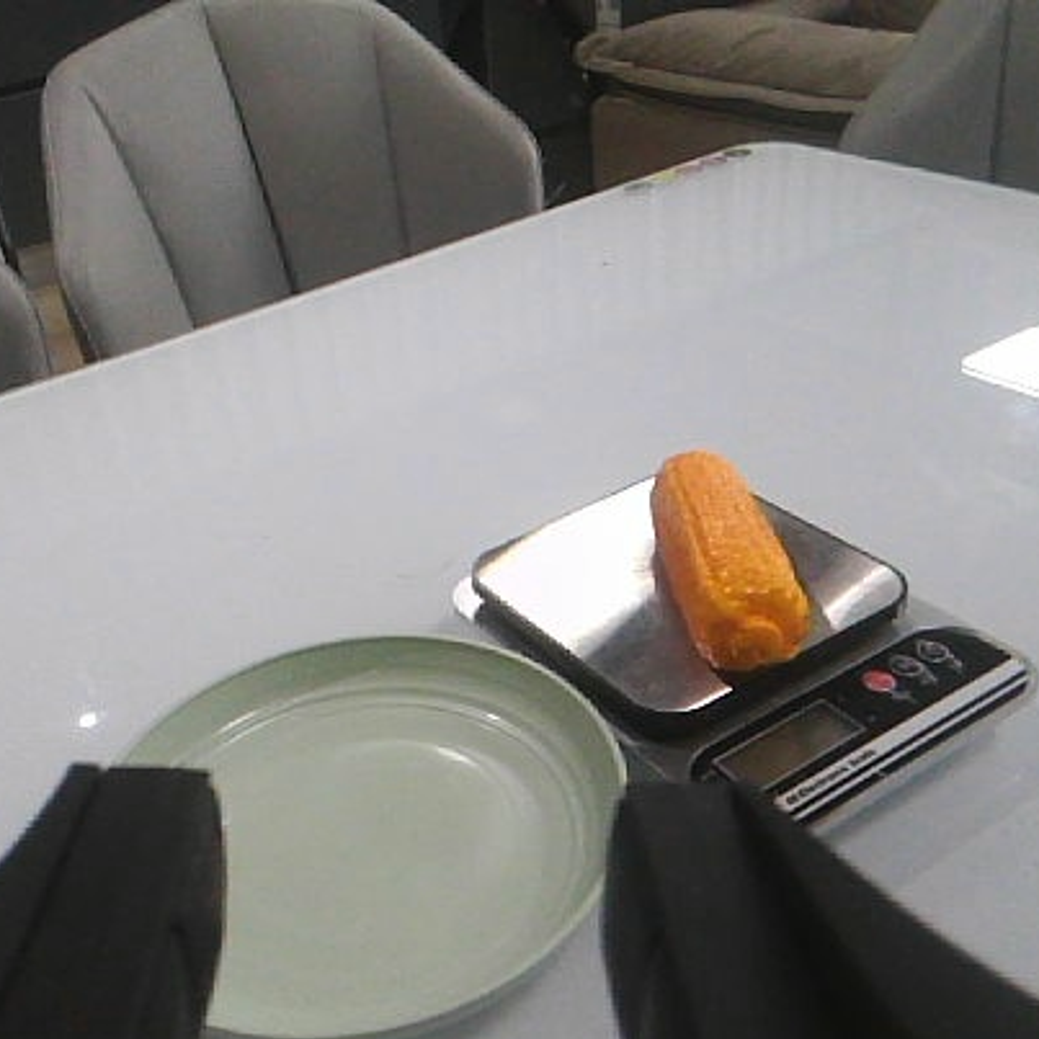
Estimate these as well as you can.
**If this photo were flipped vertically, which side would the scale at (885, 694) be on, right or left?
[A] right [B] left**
A

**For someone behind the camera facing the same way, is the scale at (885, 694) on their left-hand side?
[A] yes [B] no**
B

